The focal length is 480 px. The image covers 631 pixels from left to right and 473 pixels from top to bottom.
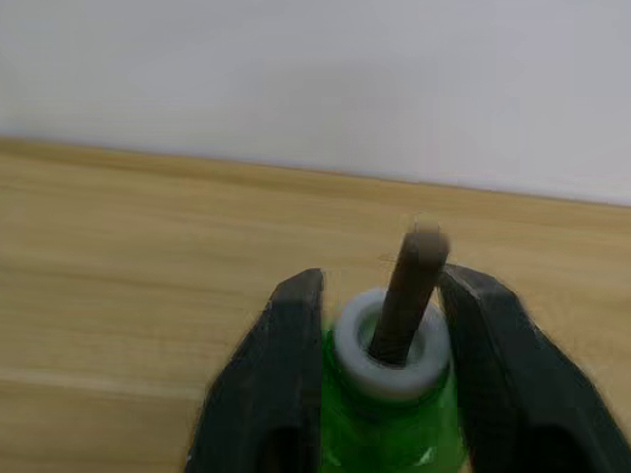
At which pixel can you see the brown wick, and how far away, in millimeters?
(407, 294), 76 millimeters

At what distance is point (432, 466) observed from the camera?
9.0 cm

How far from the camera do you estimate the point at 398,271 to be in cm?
7.6

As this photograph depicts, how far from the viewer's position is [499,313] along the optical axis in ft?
0.234

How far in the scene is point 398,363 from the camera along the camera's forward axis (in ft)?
0.274

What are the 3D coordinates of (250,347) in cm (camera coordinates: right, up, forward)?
(-0.9, -1.6, 7.1)

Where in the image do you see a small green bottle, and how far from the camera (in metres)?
(386,428), 0.084 metres

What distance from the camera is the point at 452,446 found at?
90 mm

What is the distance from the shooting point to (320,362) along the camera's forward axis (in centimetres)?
6.8

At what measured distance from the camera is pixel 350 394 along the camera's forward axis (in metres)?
0.084

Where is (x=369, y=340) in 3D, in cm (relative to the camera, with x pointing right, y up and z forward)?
(1.0, -1.9, 8.8)

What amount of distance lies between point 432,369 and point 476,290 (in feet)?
0.053

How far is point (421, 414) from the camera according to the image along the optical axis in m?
0.083
